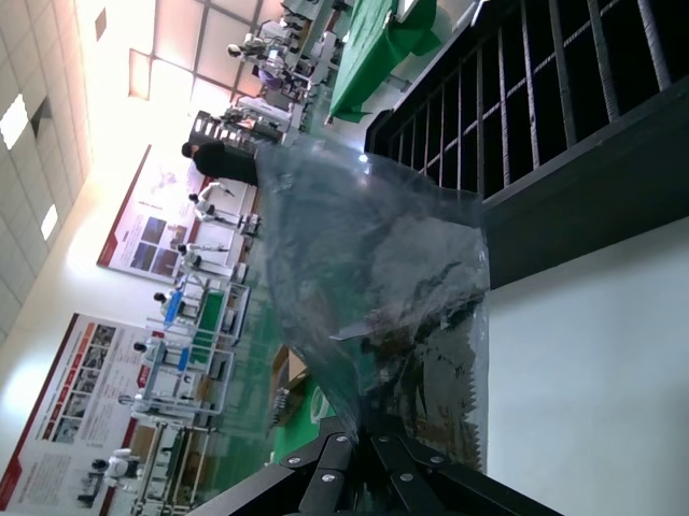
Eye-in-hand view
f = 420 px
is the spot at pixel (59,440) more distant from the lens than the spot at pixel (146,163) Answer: No.
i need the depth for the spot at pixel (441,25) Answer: 5.5 ft.
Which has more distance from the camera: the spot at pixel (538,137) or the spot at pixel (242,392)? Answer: The spot at pixel (242,392).
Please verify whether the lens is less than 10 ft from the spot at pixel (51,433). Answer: No.
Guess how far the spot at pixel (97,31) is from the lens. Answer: 22.2 ft.
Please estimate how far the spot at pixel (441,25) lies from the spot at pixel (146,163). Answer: 26.2 ft.
